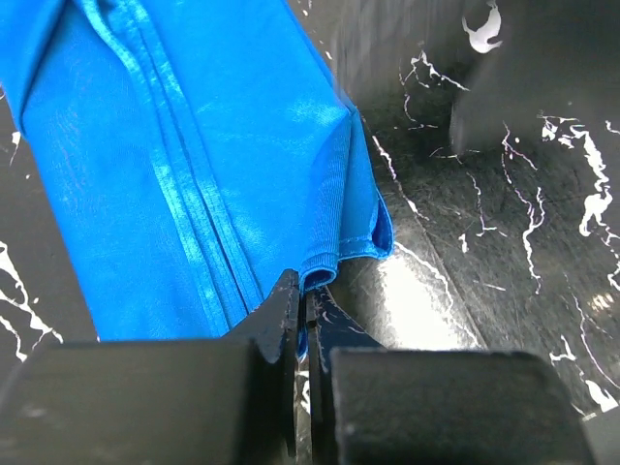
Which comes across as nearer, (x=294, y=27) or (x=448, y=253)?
(x=448, y=253)

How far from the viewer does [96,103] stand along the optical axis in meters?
0.20

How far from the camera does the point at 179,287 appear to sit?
0.18m

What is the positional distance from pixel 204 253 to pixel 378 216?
3.35 inches

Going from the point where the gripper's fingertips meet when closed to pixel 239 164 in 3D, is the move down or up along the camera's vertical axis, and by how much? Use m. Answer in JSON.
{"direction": "up", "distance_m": 0.056}

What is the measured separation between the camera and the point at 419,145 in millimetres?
188

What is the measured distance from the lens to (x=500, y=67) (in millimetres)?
189

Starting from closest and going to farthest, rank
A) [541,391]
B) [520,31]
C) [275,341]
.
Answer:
[541,391] < [275,341] < [520,31]

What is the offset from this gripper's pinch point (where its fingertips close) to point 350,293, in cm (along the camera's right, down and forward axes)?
(2.0, 0.8, 3.1)

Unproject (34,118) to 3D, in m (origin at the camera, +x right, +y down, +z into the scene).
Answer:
(-0.154, -0.065, 0.207)

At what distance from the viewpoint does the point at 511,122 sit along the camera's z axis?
7.25 inches

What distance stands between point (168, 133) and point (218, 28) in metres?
0.06

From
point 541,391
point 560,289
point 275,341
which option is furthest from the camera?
point 560,289

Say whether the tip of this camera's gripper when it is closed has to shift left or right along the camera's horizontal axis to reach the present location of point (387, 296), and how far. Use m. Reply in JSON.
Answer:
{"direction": "right", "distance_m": 0.038}

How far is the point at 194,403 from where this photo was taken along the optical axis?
0.119 feet

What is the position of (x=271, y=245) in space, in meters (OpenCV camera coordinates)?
(-0.019, 0.005, 0.181)

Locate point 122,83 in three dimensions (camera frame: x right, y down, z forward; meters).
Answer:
(-0.103, -0.083, 0.205)

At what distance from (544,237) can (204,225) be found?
6.35 inches

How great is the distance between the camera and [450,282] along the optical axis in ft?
0.58

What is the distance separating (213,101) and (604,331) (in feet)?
0.71

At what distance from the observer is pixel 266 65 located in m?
0.20

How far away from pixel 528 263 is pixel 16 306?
26.0 centimetres

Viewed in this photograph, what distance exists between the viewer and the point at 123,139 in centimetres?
20.0

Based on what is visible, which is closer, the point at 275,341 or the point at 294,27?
the point at 275,341

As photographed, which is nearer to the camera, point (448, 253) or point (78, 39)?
point (448, 253)

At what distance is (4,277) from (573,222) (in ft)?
0.96

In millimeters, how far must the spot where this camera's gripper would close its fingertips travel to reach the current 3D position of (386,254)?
44
